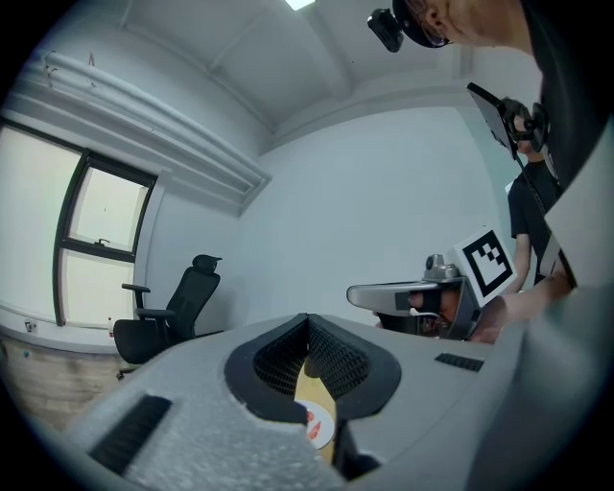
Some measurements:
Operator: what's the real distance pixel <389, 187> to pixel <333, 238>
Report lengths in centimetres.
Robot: 54.5 cm
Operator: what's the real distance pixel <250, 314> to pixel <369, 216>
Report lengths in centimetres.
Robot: 145.3 cm
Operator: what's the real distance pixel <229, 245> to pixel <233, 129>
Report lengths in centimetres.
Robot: 149.1 cm
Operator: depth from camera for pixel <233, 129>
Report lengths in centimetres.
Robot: 144.2 cm
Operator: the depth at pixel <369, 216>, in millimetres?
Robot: 949 mm
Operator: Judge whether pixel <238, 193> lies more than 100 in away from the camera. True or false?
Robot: false
